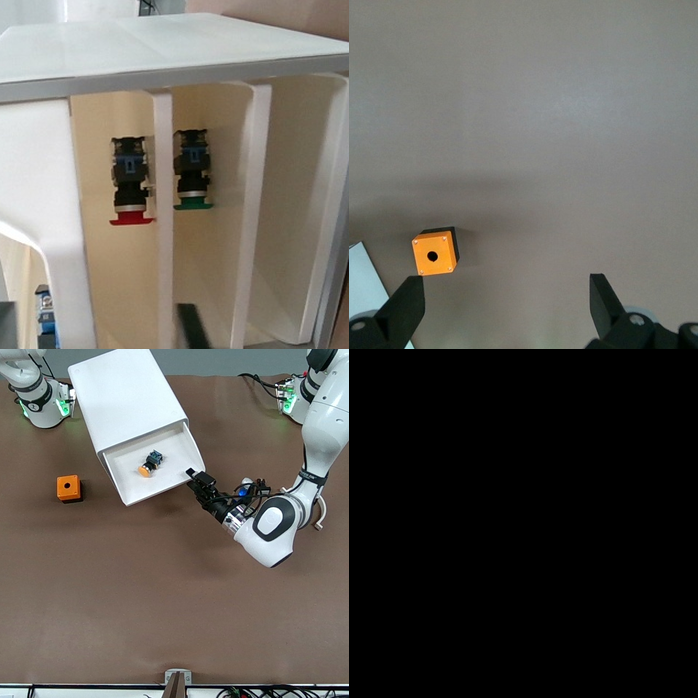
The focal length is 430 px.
[INFO] the green-capped button at (191,173) distance to camera: 42.6 centimetres
[INFO] the green-capped button at (191,173) distance from the spot at pixel (331,242): 13.9 centimetres
[INFO] distance camera to the spot at pixel (307,189): 37.7 centimetres
[INFO] 3D distance between the red-capped button at (129,189) and the spot at pixel (215,293): 14.4 centimetres
[INFO] the spot at pixel (307,189) / the spot at pixel (293,222) distance: 4.3 centimetres
